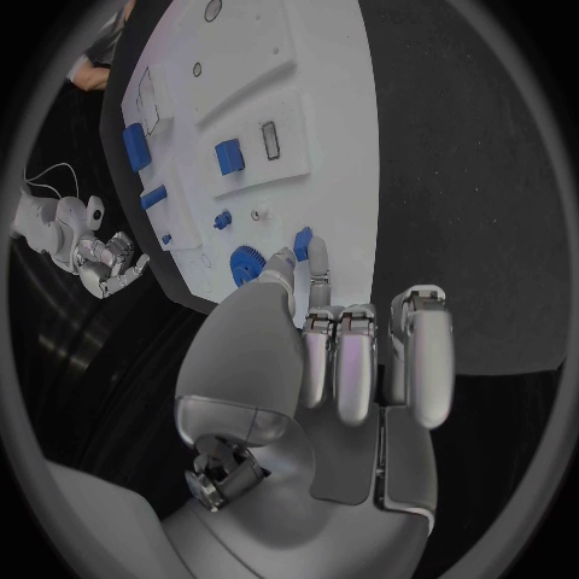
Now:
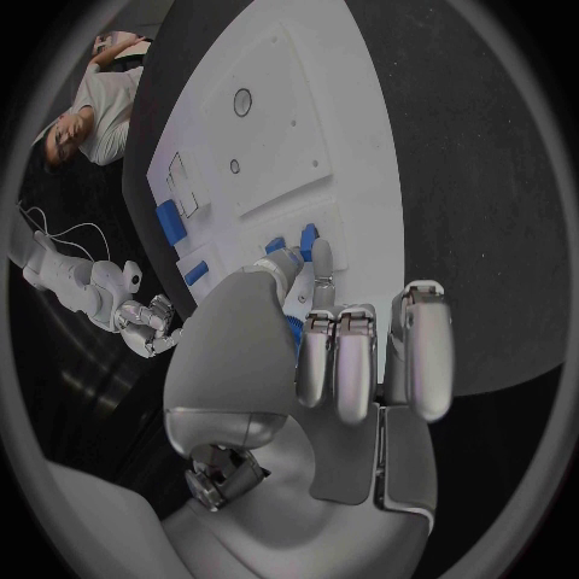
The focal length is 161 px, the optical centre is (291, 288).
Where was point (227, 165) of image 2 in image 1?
[191, 71]
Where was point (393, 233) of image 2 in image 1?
[366, 133]
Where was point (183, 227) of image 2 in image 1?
[148, 151]
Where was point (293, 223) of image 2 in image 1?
[248, 120]
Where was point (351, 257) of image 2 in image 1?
[314, 162]
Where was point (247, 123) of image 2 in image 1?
[215, 27]
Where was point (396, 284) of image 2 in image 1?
[369, 202]
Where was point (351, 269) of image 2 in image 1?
[314, 178]
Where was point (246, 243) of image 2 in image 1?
[202, 153]
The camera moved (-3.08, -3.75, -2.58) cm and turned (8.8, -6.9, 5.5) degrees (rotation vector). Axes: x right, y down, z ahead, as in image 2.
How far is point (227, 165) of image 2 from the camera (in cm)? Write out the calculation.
In image 1: (191, 71)
Lens distortion: too large to triangulate
Depth ≈ 13.8 cm
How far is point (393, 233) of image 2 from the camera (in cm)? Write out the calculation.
In image 1: (366, 133)
Lens distortion: too large to triangulate
Depth ≈ 11.2 cm
